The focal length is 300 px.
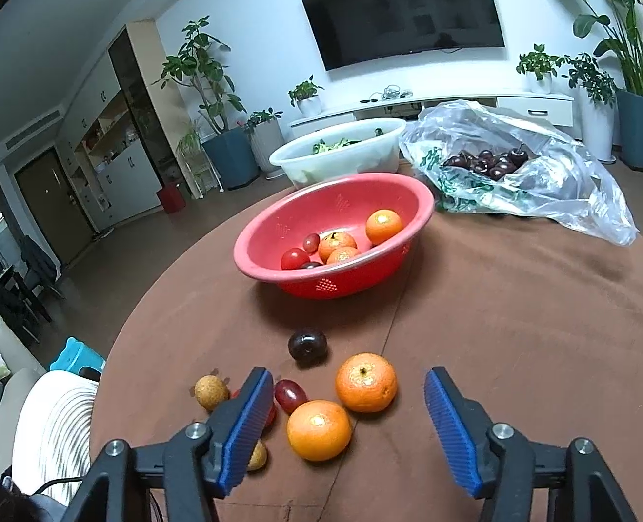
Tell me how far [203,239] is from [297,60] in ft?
7.221

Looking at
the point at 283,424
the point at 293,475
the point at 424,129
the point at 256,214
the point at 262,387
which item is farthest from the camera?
the point at 256,214

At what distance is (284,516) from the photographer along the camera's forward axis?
125mm

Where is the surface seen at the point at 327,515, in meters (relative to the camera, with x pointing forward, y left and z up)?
(0.120, 0.000, -0.139)

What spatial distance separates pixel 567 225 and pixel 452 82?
7.004 ft

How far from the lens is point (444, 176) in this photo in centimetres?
31.6

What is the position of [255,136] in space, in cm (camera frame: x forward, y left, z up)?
(229.2, 55.1, 103.4)

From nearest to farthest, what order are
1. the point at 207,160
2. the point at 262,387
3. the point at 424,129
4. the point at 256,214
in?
the point at 262,387, the point at 424,129, the point at 256,214, the point at 207,160

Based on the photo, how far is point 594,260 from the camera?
19.5cm

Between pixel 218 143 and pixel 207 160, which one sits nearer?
pixel 218 143

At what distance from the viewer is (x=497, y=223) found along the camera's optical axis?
288 millimetres

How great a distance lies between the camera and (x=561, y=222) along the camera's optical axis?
0.204 m

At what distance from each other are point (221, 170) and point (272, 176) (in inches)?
20.42

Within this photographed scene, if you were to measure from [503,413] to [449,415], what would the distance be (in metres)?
0.099

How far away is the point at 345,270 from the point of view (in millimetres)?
205

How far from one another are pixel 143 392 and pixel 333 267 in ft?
0.779

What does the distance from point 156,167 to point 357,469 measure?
3703 mm

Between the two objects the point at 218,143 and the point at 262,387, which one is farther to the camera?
the point at 218,143

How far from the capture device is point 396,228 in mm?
293

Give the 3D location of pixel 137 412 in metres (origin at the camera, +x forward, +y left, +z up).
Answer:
(0.229, 0.189, -0.142)

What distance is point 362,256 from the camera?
0.674 feet

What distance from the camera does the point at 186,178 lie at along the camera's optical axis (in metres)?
2.891

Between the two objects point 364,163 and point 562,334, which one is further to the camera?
point 364,163
